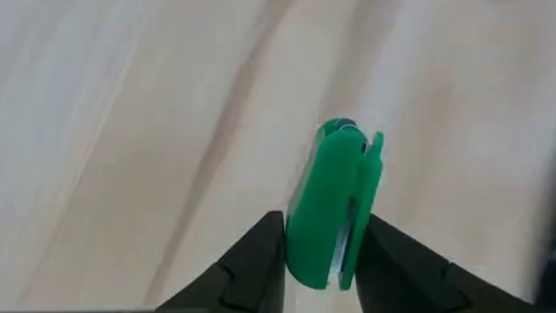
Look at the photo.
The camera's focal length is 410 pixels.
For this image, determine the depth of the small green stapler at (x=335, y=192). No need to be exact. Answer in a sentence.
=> It's roughly 0.09 metres from the lens.
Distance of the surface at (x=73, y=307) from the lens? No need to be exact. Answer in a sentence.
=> Its depth is about 0.17 metres.
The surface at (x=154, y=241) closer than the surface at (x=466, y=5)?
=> Yes.
